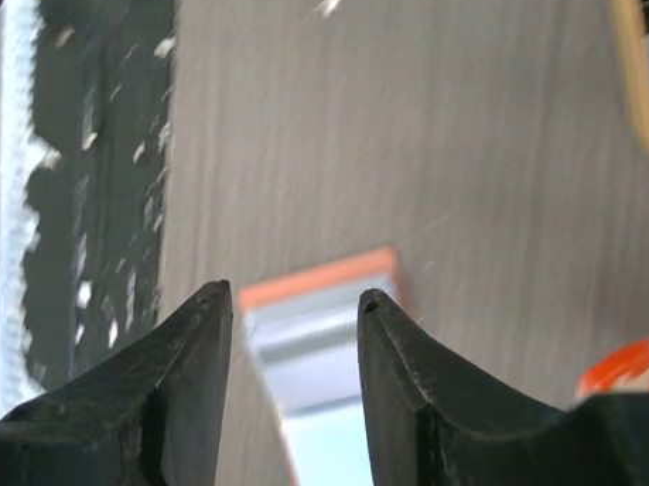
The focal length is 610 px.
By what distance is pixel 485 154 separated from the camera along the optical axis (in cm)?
35.4

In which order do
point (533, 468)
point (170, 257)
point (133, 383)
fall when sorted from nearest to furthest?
point (533, 468), point (133, 383), point (170, 257)

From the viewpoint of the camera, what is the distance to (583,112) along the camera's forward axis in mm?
339

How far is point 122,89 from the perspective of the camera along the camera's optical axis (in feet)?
1.297

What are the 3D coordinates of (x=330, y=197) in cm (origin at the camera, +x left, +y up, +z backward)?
(-0.3, 2.8, -37.7)

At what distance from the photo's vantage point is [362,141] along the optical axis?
0.368 meters

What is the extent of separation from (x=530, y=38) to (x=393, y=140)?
0.308 ft

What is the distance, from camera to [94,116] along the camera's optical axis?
40.2 cm

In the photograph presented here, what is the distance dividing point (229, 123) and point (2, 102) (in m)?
0.168

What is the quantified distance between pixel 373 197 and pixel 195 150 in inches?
4.68

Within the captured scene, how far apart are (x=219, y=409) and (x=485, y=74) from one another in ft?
0.915

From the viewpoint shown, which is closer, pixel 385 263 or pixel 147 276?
pixel 385 263

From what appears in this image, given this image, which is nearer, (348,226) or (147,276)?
(348,226)

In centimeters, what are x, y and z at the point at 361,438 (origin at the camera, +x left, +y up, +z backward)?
(-2.3, -12.1, -38.2)

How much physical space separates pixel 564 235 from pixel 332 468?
20.0 cm

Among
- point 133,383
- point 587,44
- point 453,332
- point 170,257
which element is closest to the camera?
point 133,383

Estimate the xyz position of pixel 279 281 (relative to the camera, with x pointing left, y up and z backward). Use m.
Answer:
(0.029, -0.024, -0.386)

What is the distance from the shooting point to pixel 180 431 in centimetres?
8.8

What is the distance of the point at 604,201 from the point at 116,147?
303 millimetres

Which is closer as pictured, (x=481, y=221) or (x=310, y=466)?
(x=481, y=221)

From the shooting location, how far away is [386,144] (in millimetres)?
365

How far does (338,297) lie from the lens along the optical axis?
36.6cm

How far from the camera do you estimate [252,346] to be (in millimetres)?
380
